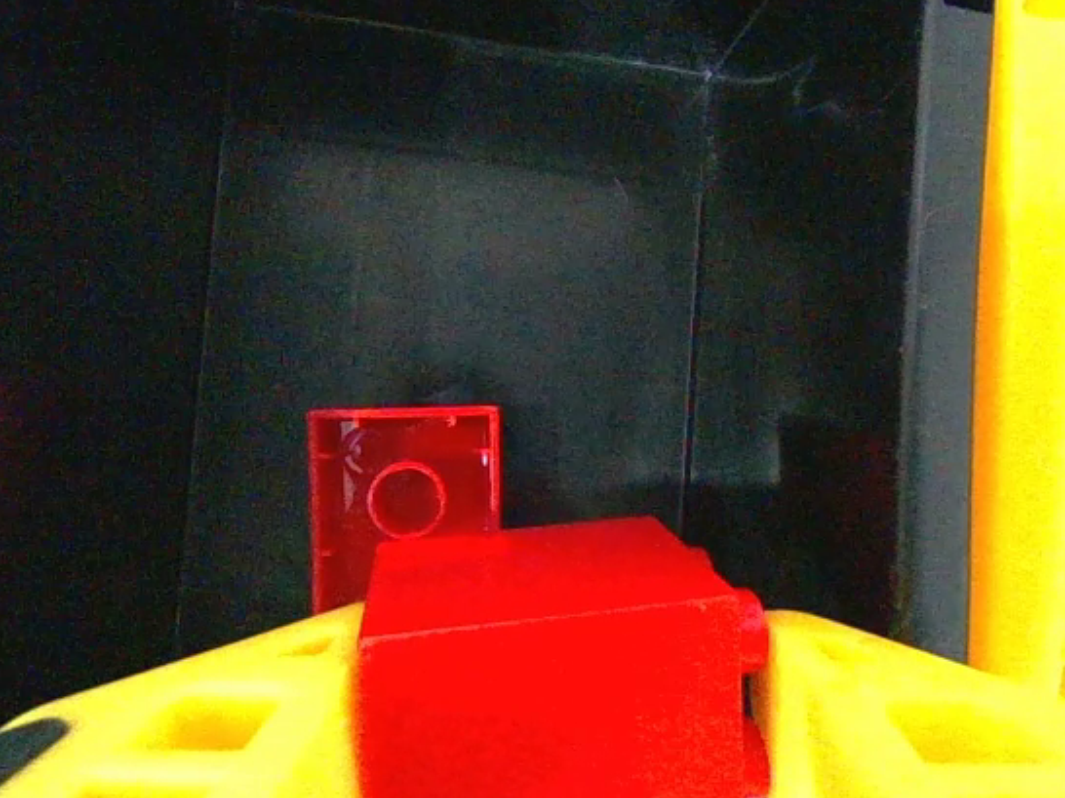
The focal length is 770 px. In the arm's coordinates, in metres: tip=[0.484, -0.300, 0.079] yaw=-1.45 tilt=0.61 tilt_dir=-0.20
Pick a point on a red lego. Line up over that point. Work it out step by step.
Red lego: pixel (554, 699)
Spot straight below the gripper: (578, 650)
Offset right in the image ≈ -0.005 m
Offset up in the image ≈ 0.000 m
Image right, in the arm's axes = (cos(yaw), sin(yaw)) = (cos(-1.45), sin(-1.45)) = (0.121, -0.993)
Image up, in the arm's axes = (-sin(yaw), cos(yaw)) = (0.993, 0.121)
Move = offset right * image right + offset up * image up = -0.005 * (0.121, -0.993) + 0.000 * (0.993, 0.121) = (-0.001, 0.005) m
Goal = tip + move = (0.484, -0.300) + (-0.001, 0.005) = (0.483, -0.295) m
Length of the move = sqrt((-0.001)^2 + 0.005^2) = 0.005 m
Lined up before moving (within 0.02 m)? 0.005 < 0.02, so yes
